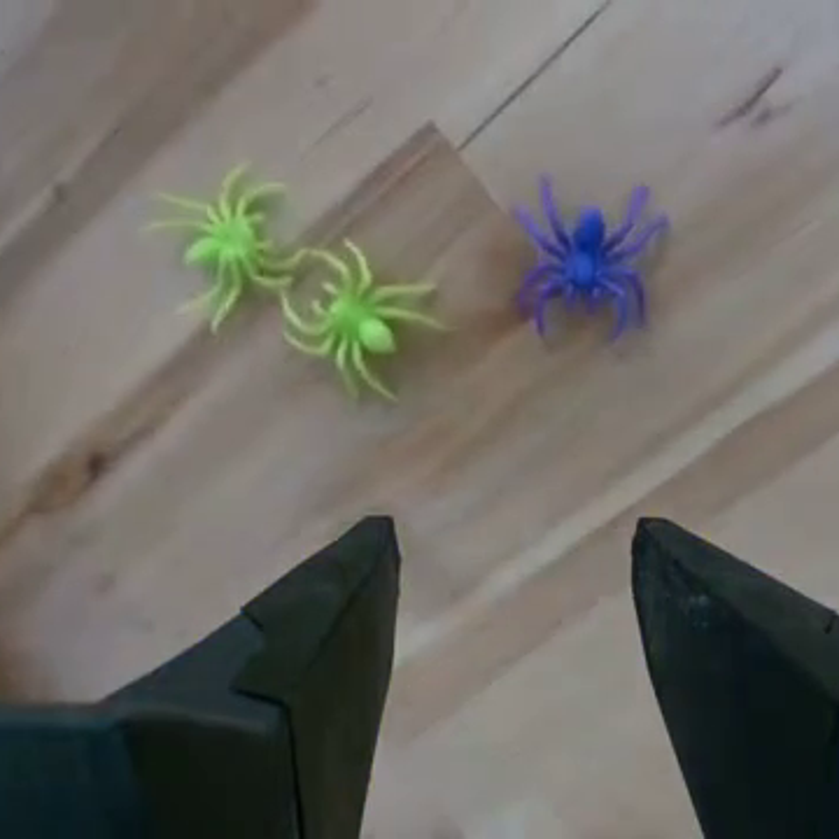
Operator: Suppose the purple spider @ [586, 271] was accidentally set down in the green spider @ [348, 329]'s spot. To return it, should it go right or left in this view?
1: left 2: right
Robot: 2
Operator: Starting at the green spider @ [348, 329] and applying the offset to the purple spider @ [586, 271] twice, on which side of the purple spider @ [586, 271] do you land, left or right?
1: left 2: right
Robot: 2
